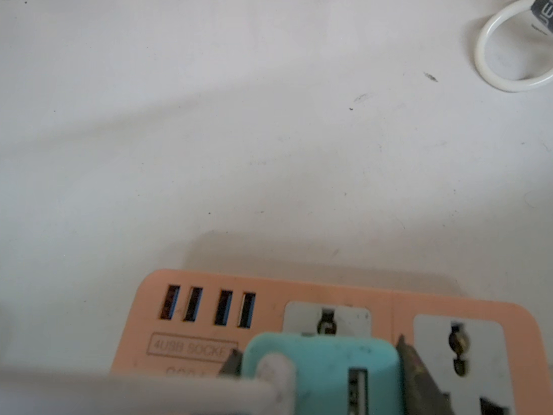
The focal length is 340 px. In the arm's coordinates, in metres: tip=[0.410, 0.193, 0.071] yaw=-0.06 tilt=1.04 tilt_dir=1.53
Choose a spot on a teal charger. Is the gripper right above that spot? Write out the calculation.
Teal charger: pixel (325, 400)
Going straight down, the gripper lands at: (316, 372)
Error right in the image: about 0.002 m
Error up in the image: about -0.007 m
Image right, in the arm's axes = (cos(yaw), sin(yaw)) = (cos(-0.06), sin(-0.06)) = (0.998, -0.060)
Image up, in the arm's axes = (-sin(yaw), cos(yaw)) = (0.060, 0.998)
Move = error right * image right + error up * image up = 0.002 * (0.998, -0.060) + (-0.007) * (0.060, 0.998) = (0.002, -0.007) m
New position = tip + move = (0.410, 0.193) + (0.002, -0.007) = (0.412, 0.186) m
Distance to move = sqrt(0.002^2 + (-0.007)^2) = 0.007 m
Lined up (within 0.02 m)? 0.007 < 0.02, so yes
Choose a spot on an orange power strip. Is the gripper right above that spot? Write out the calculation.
Orange power strip: pixel (529, 354)
Going straight down, the gripper lands at: (316, 372)
Error right in the image: about 0.079 m
Error up in the image: about 0.009 m
Image right, in the arm's axes = (cos(yaw), sin(yaw)) = (cos(-0.06), sin(-0.06)) = (0.998, -0.060)
Image up, in the arm's axes = (-sin(yaw), cos(yaw)) = (0.060, 0.998)
Move = error right * image right + error up * image up = 0.079 * (0.998, -0.060) + 0.009 * (0.060, 0.998) = (0.079, 0.004) m
New position = tip + move = (0.410, 0.193) + (0.079, 0.004) = (0.489, 0.197) m
Distance to move = sqrt(0.079^2 + 0.004^2) = 0.079 m
Lined up (within 0.02 m)? 0.079 >= 0.02, so no
